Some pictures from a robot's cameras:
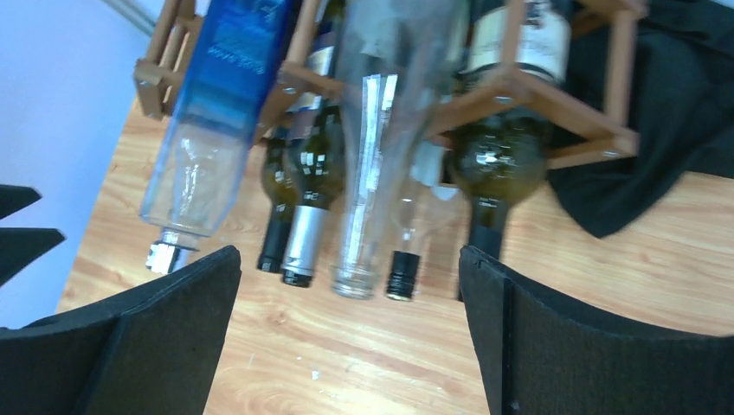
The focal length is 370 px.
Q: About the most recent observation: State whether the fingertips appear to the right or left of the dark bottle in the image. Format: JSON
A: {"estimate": "left"}
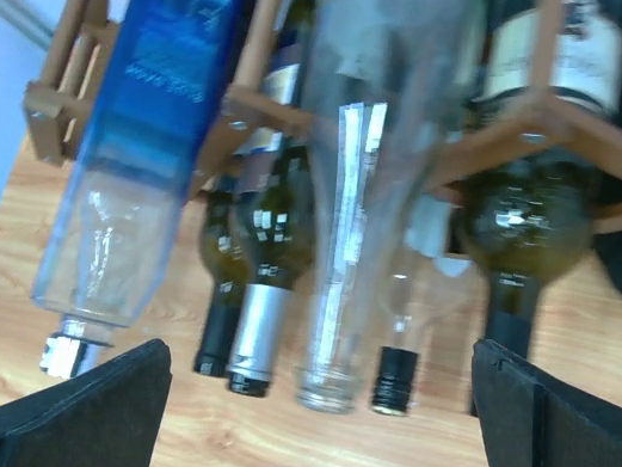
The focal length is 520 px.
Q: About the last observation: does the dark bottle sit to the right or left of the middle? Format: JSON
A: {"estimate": "right"}
